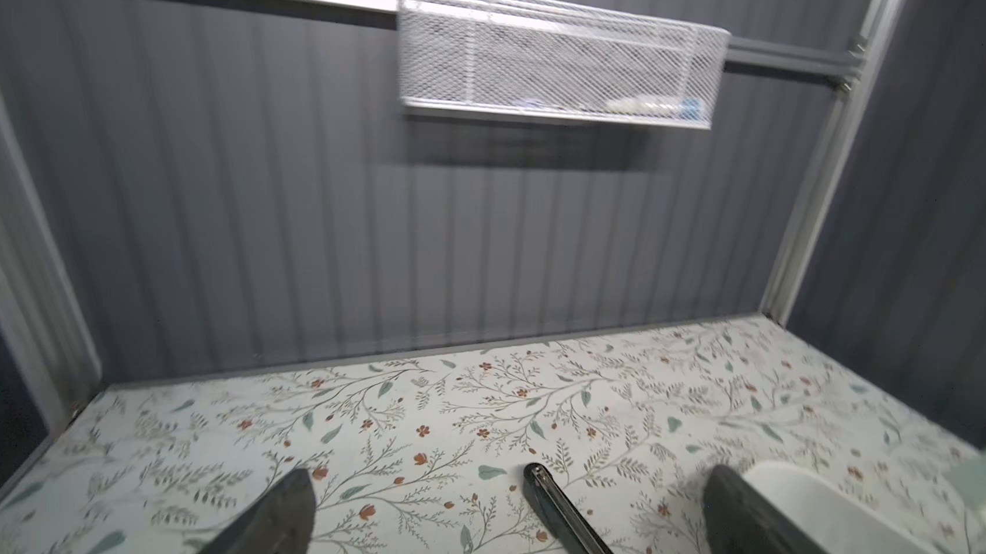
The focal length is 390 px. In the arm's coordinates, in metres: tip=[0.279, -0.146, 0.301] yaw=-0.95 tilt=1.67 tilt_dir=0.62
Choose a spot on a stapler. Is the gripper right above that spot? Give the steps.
Stapler: at (572, 533)
Spot straight below the gripper: below the image
Gap right in the image: about 0.076 m
Gap up in the image: about 0.184 m
Image right, in the arm's axes = (cos(yaw), sin(yaw)) = (cos(-0.95), sin(-0.95)) = (0.582, -0.813)
Image up, in the arm's axes = (-sin(yaw), cos(yaw)) = (0.813, 0.582)
Move = gap right * image right + gap up * image up = 0.076 * (0.582, -0.813) + 0.184 * (0.813, 0.582) = (0.194, 0.045) m
Target = tip + move = (0.279, -0.146) + (0.194, 0.045) = (0.473, -0.101) m
Length of the move = sqrt(0.194^2 + 0.045^2) = 0.199 m
Lined up (within 0.02 m)? 0.199 >= 0.02, so no
